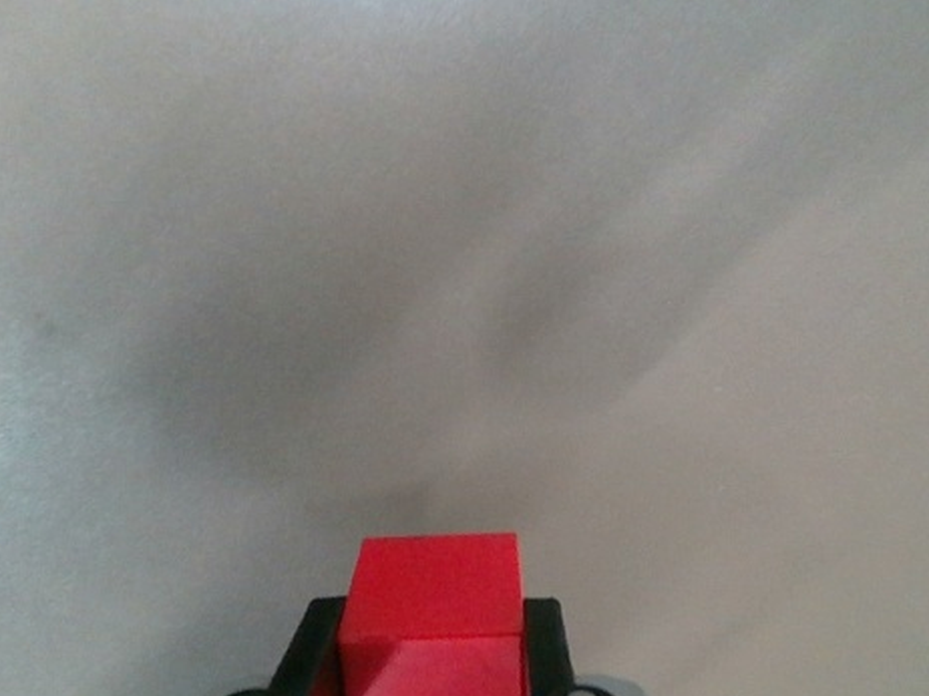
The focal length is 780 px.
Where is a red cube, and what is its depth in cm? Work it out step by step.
Position in the image: (433, 618)
Opposite edges: (341, 662), (524, 652)
Size in pixels = sqrt((524 - 341)^2 + (662 - 652)^2) = 183 px
Actual size: about 3.4 cm
Depth = focal length * actual size / size in pixels = 780 * 3.4 / 183 = 14.5 cm
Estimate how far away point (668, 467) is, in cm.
25.0
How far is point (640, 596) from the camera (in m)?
0.270
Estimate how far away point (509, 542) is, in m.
0.170
